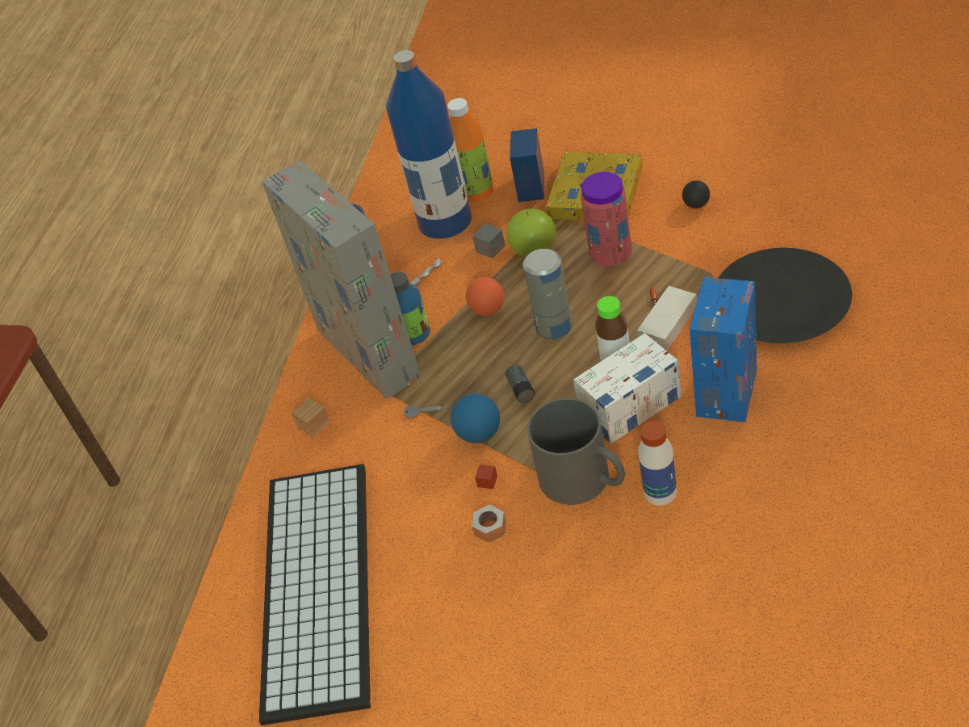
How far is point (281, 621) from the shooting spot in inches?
61.94

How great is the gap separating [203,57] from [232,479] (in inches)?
66.23

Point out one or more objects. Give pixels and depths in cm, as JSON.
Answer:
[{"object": "battery", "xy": [519, 384], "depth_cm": 175.9}, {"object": "jar", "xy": [606, 219], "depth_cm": 184.9}]

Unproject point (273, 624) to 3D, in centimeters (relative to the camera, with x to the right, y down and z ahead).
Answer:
(-25.8, 31.8, 157.3)

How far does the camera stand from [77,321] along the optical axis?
10.380 ft

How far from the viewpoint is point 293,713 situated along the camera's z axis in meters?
1.488

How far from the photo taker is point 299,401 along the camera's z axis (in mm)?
1845

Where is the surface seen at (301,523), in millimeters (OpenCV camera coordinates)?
(-238, 209, 1675)

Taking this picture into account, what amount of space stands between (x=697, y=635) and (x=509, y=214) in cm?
81.3

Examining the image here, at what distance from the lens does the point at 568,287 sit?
1908 mm

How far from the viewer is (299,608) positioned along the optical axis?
1.585 metres

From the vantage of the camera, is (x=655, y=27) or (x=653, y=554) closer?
(x=653, y=554)

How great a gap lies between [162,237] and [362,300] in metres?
1.798

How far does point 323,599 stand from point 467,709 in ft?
0.779

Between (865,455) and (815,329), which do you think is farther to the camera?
(815,329)

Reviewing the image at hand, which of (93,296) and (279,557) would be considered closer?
(279,557)

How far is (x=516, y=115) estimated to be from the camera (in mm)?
2220

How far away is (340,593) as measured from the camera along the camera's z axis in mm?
1587
